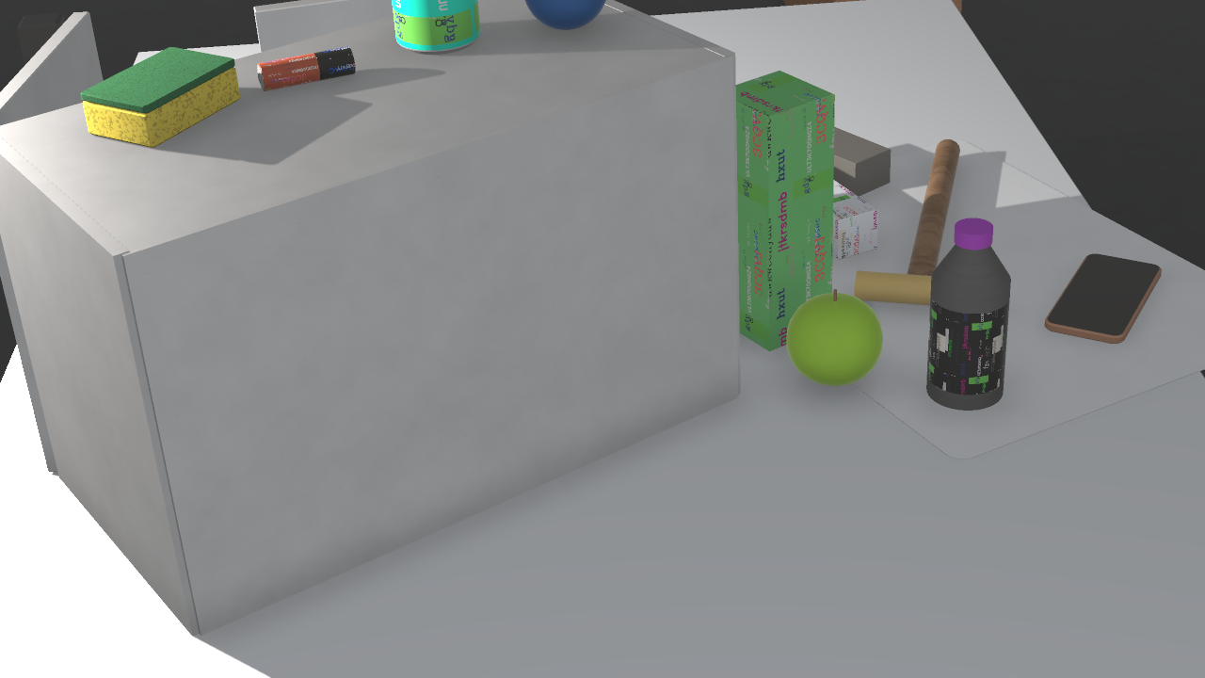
Q: Which has the larger distance to the camera, the battery at pixel (306, 69) or the phone at pixel (1103, 298)? Reply in plain English.
A: The phone is the more distant one.
Q: the depth at point (154, 159) (meters)? A rough figure will do. Reply in plain English.
A: It's about 1.3 metres away.
Q: I'm trying to tell which is farther from the camera, the hammer at pixel (923, 242) or the sponge at pixel (160, 96). Reply in plain English.
A: Farther: the hammer
Q: Give me the depth of point (482, 370). Give it in meters. A rough figure will do. Reply in plain English.
A: That's 1.4 metres.
